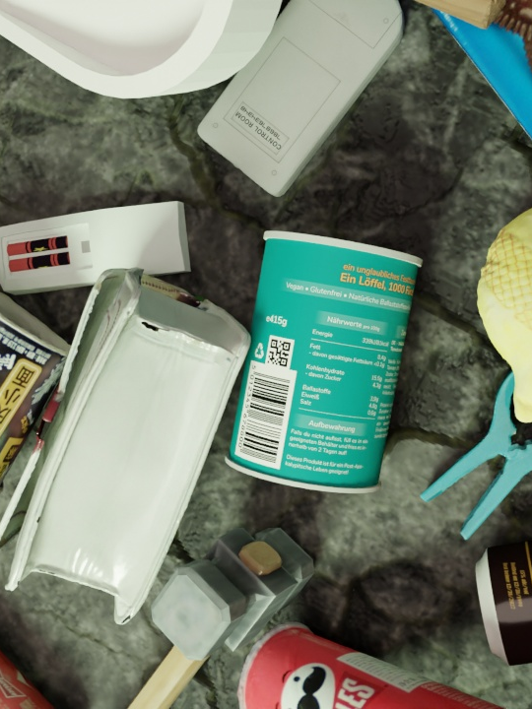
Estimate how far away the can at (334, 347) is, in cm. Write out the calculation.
Edge pixels: (344, 239), (301, 488)
Real size ≈ 15.8 cm
Size in the image = √((344 - 301)² + (488 - 239)²) = 253 px
Focal length ≈ 900 px
Depth = focal length · real size / size in the image = 900 · 15.8 / 253 = 56.2 cm
